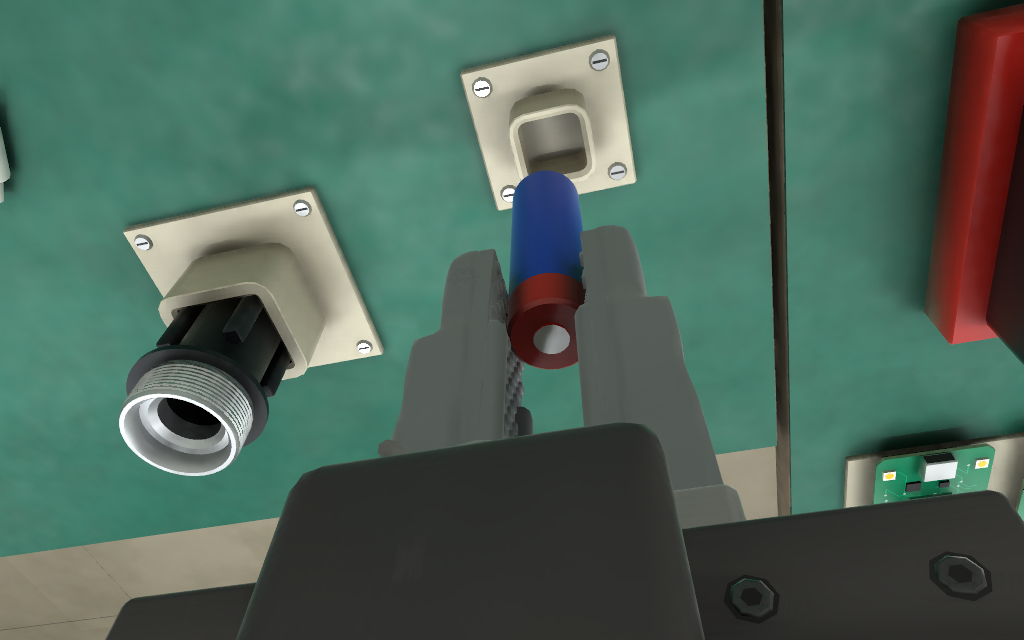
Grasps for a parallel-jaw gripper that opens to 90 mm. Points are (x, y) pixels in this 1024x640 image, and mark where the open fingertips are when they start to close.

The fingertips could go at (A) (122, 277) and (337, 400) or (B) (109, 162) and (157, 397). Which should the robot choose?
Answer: A

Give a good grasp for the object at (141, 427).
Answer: [[118, 321], [308, 411]]

